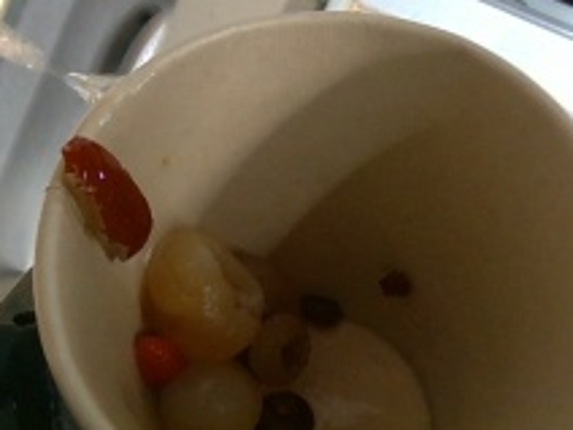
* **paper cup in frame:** yes
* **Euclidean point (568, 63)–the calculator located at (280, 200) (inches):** not in this picture
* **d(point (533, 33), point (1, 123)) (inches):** 52.6
